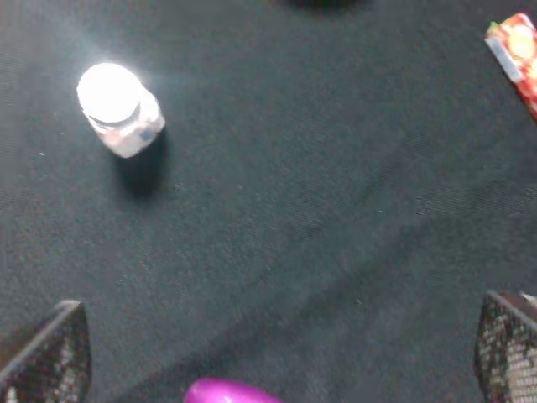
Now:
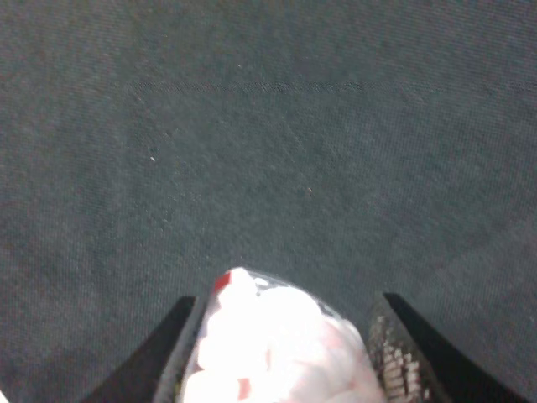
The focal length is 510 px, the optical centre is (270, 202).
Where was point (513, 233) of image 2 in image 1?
[336, 225]
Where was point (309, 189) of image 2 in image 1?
[174, 183]
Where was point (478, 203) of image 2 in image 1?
[309, 200]
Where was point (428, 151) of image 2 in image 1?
[270, 158]
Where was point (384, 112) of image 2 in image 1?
[236, 125]
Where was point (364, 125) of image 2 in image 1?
[221, 134]
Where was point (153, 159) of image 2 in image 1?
[40, 151]
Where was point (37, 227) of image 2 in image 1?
out of view
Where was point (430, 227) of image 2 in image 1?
[273, 218]
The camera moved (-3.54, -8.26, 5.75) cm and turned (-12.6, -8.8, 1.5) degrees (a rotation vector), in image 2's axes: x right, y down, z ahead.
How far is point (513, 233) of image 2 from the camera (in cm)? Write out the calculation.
In image 1: (336, 225)
Lens distortion: small
With the camera's turn undone = (336, 225) rotated by (12.6, 8.8, -1.5) degrees = (419, 108)
Parallax in y = 108 - 233 = -125 px
Pixels from centre = 108 - 202 = -94 px
Depth = (focal length * move down - pixels from centre * move ahead) / parallax = (510 * (-8.26) - (-94) * 5.75) / (-125) = (-4212.6 - (-540.5)) / (-125) = -3672.1 / (-125) = 29.4 cm
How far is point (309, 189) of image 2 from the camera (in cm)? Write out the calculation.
In image 1: (174, 183)
Lens distortion: small
With the camera's turn undone = (174, 183) rotated by (12.6, 8.8, -1.5) degrees = (250, 71)
Parallax in y = 71 - 189 = -118 px
Pixels from centre = 71 - 202 = -131 px
Depth = (focal length * move down - pixels from centre * move ahead) / parallax = (510 * (-8.26) - (-131) * 5.75) / (-118) = (-4212.6 - (-753.25)) / (-118) = -3459.35 / (-118) = 29.3 cm
